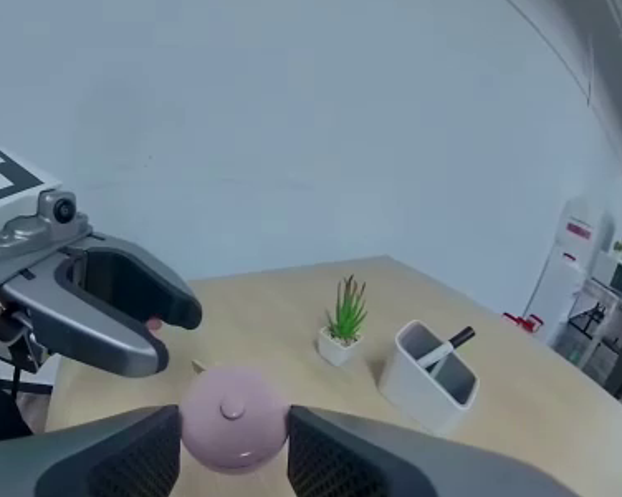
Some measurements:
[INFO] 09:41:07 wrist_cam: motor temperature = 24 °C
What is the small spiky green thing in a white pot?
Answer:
A small succulent-like plant
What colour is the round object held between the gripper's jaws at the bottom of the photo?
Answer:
It is pink.
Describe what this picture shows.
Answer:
A gripper holds a round pink object over a light wooden table with a small potted plant and a white container holding a pen-like item, while another gripper is visible on the left.
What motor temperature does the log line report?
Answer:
The log line reports a motor temperature of 24 °C.
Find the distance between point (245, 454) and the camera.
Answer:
Roughly 3.2 inches.
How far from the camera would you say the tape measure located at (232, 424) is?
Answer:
Roughly 3.5 inches.
